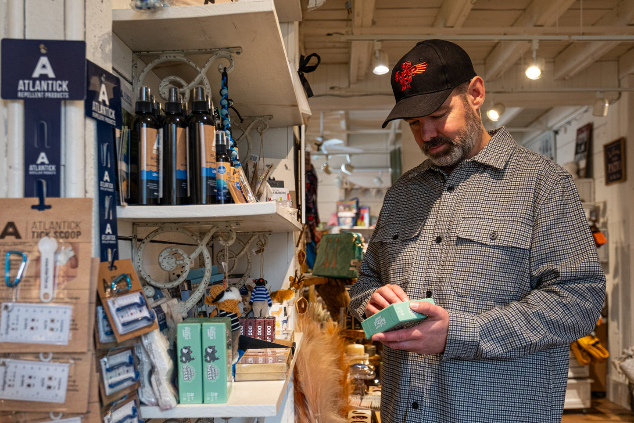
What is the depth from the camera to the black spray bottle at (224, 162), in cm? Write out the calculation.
Edges: (220, 130), (224, 203)
Physical span across the line of sight ~ 16.5 cm
Span in pixels = sqrt((224 - 220)**2 + (203 - 130)**2) = 73 px
Focal length ~ 500 px
Depth = focal length * physical span / span in pixels = 500 * 16.5 / 73 = 113.0 cm
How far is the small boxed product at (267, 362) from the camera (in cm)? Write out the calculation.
Edges: (235, 364), (290, 363)
Physical span across the line of sight ~ 13.6 cm
Span in pixels = sqrt((290 - 235)**2 + (364 - 363)**2) = 55 px
Depth = focal length * physical span / span in pixels = 500 * 13.6 / 55 = 123.6 cm
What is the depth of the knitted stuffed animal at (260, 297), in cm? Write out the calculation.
Edges: (255, 279), (263, 317)
Physical span across the line of sight ~ 13.8 cm
Span in pixels = sqrt((263 - 255)**2 + (317 - 279)**2) = 39 px
Depth = focal length * physical span / span in pixels = 500 * 13.8 / 39 = 176.9 cm
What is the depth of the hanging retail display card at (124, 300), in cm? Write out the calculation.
Edges: (106, 261), (136, 336)
Physical span across the line of sight ~ 15.5 cm
Span in pixels = sqrt((136 - 106)**2 + (336 - 261)**2) = 81 px
Depth = focal length * physical span / span in pixels = 500 * 15.5 / 81 = 95.7 cm
